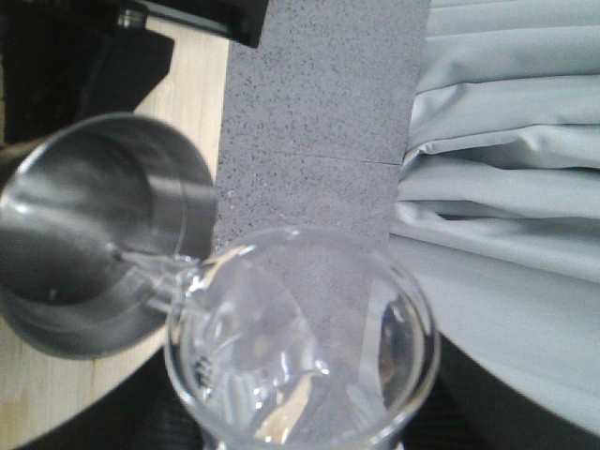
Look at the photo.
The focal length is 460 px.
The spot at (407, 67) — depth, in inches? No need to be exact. Somewhere near 20 inches.
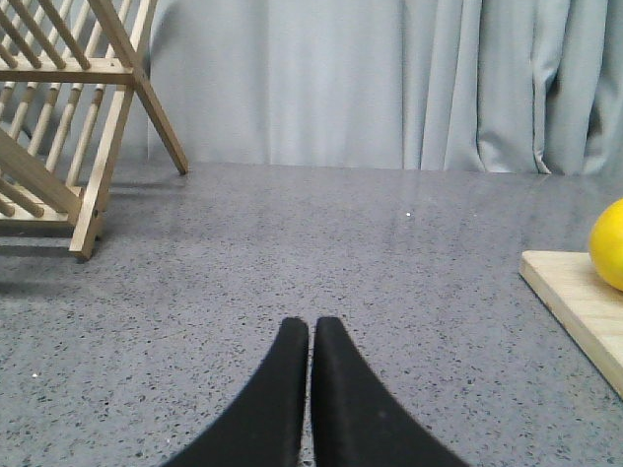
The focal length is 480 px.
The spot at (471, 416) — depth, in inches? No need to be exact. Somewhere near 10 inches.
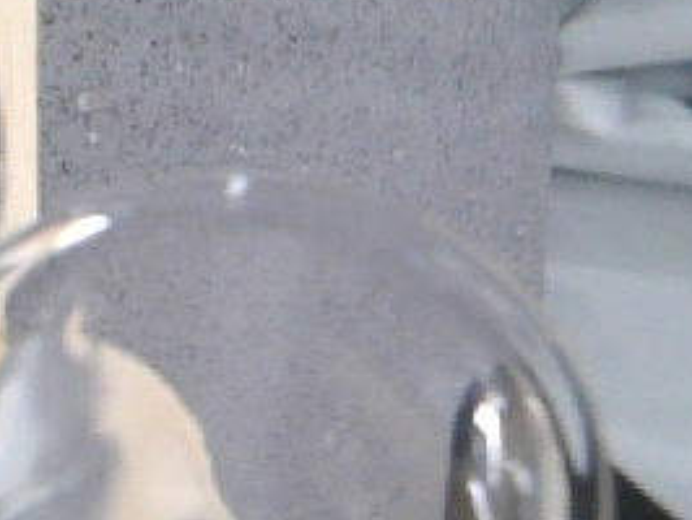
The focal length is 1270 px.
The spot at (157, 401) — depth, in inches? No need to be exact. Somewhere near 4 inches.
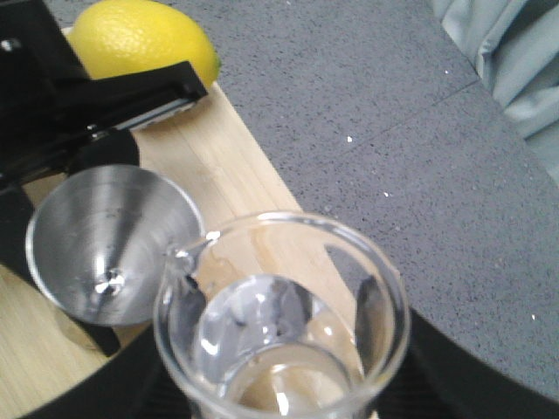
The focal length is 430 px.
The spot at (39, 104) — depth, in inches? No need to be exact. Somewhere near 6 inches.
